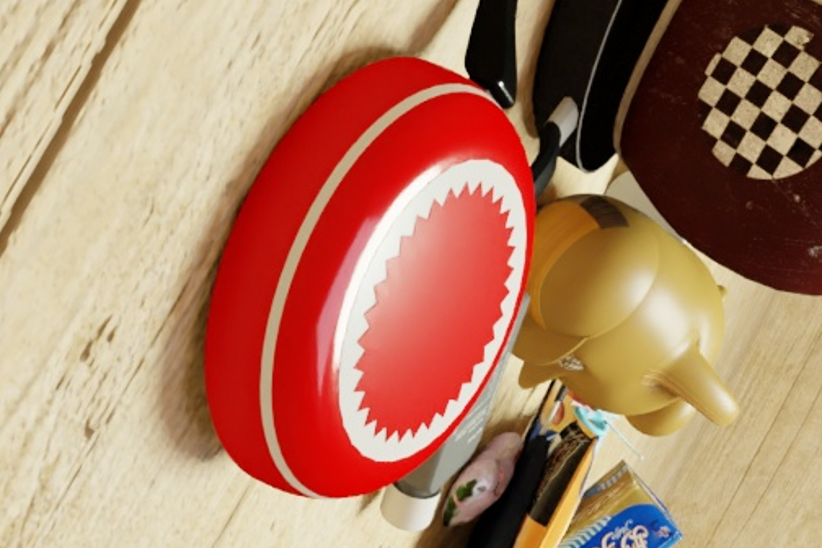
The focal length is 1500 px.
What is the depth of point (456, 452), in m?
0.937
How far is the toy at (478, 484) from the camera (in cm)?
122.7
